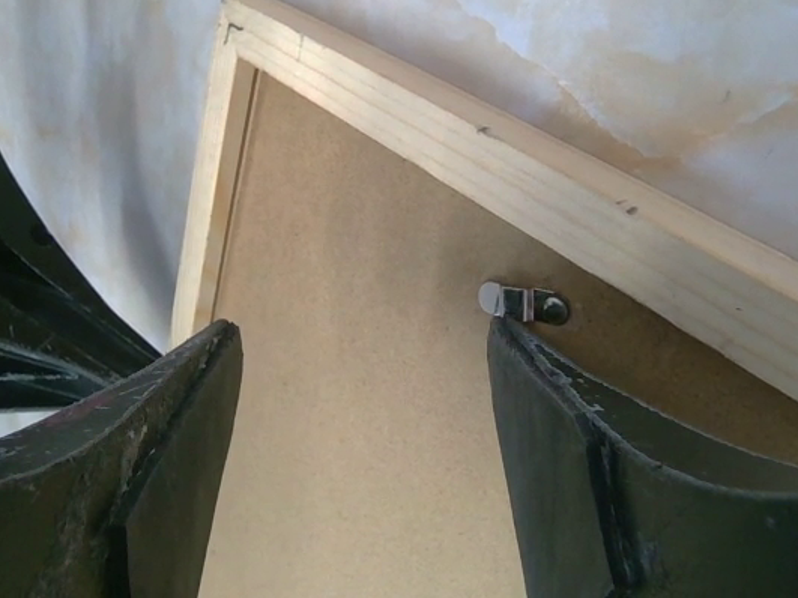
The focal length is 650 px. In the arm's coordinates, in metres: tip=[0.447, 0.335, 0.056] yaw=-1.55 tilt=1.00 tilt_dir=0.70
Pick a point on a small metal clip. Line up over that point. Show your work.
Small metal clip: pixel (520, 304)
Spot straight below the gripper: (441, 309)
Error right in the picture ≈ 0.027 m
Error up in the picture ≈ 0.007 m
Picture right, in the arm's axes = (cos(yaw), sin(yaw)) = (cos(-1.55), sin(-1.55)) = (0.021, -1.000)
Picture up, in the arm's axes = (-sin(yaw), cos(yaw)) = (1.000, 0.021)
Move = error right × picture right + error up × picture up = 0.027 × (0.021, -1.000) + 0.007 × (1.000, 0.021) = (0.008, -0.027) m
Target = tip + move = (0.447, 0.335) + (0.008, -0.027) = (0.455, 0.308) m
Length of the move = √(0.008² + (-0.027)²) = 0.028 m
Already lined up (within 0.02 m)? 0.028 ≥ 0.02, so no
